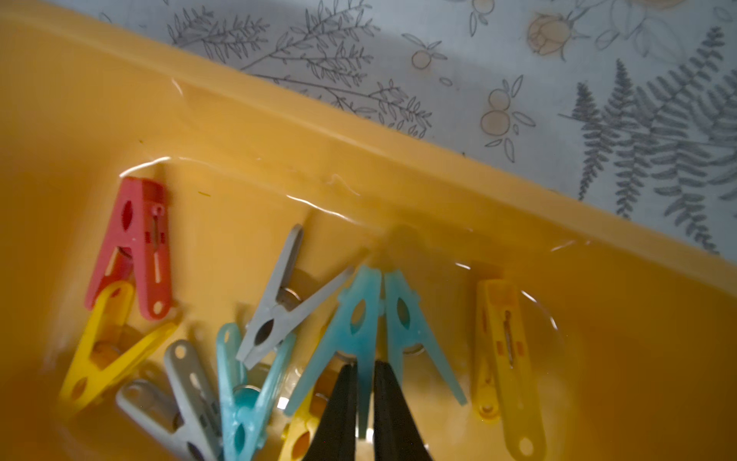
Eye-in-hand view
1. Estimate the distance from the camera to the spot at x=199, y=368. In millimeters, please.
115 millimetres.
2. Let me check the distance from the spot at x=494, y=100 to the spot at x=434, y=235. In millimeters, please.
65 millimetres.
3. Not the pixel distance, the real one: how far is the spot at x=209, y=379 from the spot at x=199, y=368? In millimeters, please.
7 millimetres.
